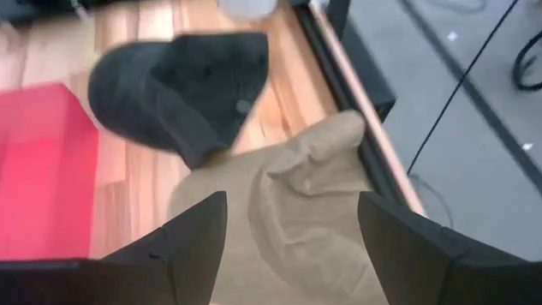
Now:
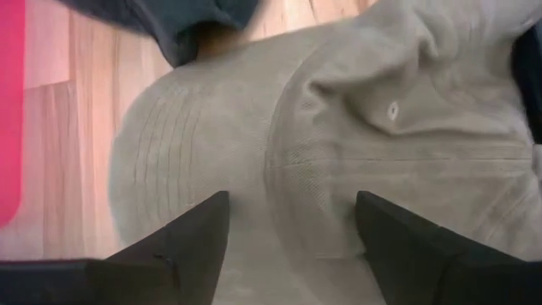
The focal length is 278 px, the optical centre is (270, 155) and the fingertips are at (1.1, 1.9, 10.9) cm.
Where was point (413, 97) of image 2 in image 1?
[316, 178]
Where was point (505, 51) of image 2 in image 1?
[354, 155]
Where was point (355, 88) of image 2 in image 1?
[285, 174]
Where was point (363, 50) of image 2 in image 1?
[286, 158]
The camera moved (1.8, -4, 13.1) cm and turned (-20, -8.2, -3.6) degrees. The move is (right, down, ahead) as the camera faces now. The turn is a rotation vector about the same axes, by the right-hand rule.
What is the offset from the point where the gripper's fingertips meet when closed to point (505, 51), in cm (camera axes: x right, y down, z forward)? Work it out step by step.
Same point in image 1: (354, 155)
Lens distortion: small
Corrected for the turn = (354, 155) rotated by (20, 8.2, 3.6) degrees = (410, 58)
Shift in x = 410 - 505 = -95 px
Pixels from centre = 410 - 270 = 140 px
Depth = (focal length * move right - pixels from centre * move ahead) / shift = (278 * 1.8 - 140 * 13.1) / (-95) = (500.4 - 1834) / (-95) = -1333.6 / (-95) = 14.0 cm
Right of the camera ≈ 12.0 cm
Down from the camera ≈ -5.3 cm
Offset = (right, down, depth) - fingertips = (12.0, -5.3, 14.0) - (1.1, 1.9, 10.9) = (10.9, -7.2, 3.1) cm
Between the fingers? no
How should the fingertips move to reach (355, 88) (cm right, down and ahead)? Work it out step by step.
Same point in image 1: (285, 174)
Lens distortion: small
Corrected for the turn = (285, 174) rotated by (20, 8.2, 3.6) degrees = (329, 76)
Shift in x = 329 - 355 = -26 px
Pixels from centre = 329 - 270 = 59 px
Depth = (focal length * move right - pixels from centre * move ahead) / shift = (278 * 1.8 - 59 * 13.1) / (-26) = (500.4 - 772.9) / (-26) = -272.5 / (-26) = 10.5 cm
Right of the camera = (x - centre x) * depth / focal length = (355 - 270) * 10.5 / 278 = 3.2 cm
Down from the camera = (y - centre y) * depth / focal length = (88 - 155) * 10.5 / 278 = -2.5 cm
Offset = (right, down, depth) - fingertips = (3.2, -2.5, 10.5) - (1.1, 1.9, 10.9) = (2.1, -4.4, -0.4) cm
Between the fingers? no
